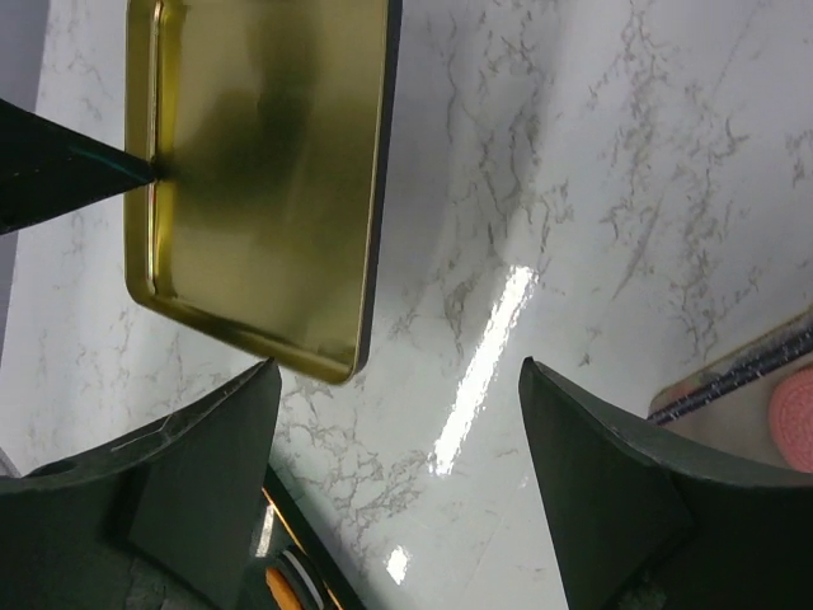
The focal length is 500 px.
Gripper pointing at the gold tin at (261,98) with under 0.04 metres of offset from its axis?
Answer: No.
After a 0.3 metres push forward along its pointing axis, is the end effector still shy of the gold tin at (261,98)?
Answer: No.
